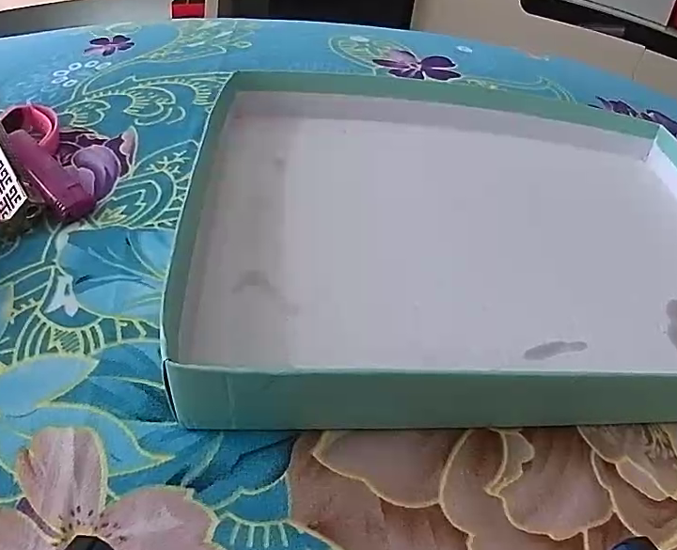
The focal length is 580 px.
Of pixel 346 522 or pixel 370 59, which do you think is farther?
pixel 370 59

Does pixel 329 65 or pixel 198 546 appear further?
pixel 329 65

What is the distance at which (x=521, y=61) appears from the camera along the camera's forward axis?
46.3 centimetres

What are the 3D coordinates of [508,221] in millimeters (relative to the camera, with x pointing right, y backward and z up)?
(83, -275, 28)

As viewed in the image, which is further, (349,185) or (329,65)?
(329,65)

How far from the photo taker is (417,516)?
0.510ft

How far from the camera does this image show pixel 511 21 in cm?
129.0

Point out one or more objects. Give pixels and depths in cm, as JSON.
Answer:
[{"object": "floral tablecloth", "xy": [455, 530], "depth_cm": 15.3}, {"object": "shallow mint-green tray", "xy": [502, 403], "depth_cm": 17.0}]

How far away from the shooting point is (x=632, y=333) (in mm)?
223

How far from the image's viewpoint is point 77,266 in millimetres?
227

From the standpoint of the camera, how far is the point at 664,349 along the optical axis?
21.8cm

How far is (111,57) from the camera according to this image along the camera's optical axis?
400 mm

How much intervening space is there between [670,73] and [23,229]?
64.72 inches

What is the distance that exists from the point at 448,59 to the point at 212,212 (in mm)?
278

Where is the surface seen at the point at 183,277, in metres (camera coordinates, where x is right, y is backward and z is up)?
(-0.057, -0.207, 0.000)

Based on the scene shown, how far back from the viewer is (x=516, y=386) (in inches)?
6.51

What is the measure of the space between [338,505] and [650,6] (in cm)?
164.3

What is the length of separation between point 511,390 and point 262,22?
1.384 feet
